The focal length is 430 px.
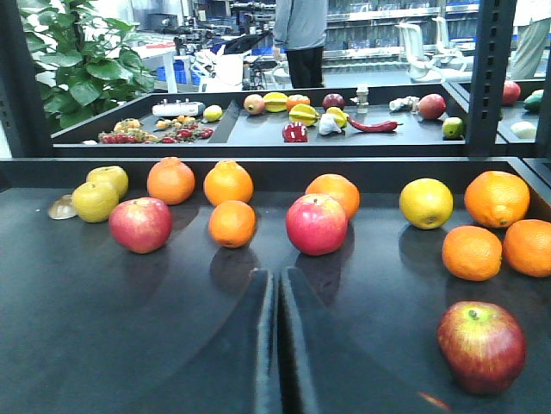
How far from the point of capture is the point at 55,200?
951 mm

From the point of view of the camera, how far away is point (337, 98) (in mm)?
1482

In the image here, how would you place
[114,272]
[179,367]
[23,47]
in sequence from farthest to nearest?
1. [23,47]
2. [114,272]
3. [179,367]

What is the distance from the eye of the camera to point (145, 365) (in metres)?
0.479

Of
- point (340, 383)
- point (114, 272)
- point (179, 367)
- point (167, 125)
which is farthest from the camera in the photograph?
point (167, 125)

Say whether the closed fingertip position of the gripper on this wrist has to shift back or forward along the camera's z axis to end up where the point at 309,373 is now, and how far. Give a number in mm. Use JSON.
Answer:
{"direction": "back", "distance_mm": 51}

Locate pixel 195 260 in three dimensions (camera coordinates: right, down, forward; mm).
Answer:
(-125, 105, 678)

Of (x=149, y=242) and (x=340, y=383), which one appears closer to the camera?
(x=340, y=383)

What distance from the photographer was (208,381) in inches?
2.60

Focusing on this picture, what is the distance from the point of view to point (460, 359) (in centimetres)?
38.8

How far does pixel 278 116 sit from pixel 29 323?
1.159 metres

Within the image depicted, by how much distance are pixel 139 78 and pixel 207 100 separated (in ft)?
3.327

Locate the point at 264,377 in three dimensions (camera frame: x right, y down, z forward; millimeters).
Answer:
(-1, 30, 70)

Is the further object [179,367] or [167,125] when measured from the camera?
[167,125]

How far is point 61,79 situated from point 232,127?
1.441 m

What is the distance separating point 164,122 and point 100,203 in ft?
2.355

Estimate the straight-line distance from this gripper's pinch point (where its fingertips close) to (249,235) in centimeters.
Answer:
56.9

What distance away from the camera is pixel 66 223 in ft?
2.737

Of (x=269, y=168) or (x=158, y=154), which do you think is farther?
(x=158, y=154)

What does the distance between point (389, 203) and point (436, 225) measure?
135 millimetres

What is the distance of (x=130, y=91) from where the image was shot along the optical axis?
8.207ft

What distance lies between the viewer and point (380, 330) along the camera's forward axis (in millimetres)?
503

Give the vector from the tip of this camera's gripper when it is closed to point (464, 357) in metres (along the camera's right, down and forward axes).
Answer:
(0.171, 0.116, 0.265)

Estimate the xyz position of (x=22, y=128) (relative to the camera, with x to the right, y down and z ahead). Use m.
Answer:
(-0.605, -0.158, 1.037)

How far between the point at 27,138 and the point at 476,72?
1.010 m

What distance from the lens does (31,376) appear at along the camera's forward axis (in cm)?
47.2

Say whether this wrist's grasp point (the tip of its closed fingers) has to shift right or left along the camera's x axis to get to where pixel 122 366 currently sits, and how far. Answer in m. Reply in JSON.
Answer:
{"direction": "left", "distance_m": 0.168}
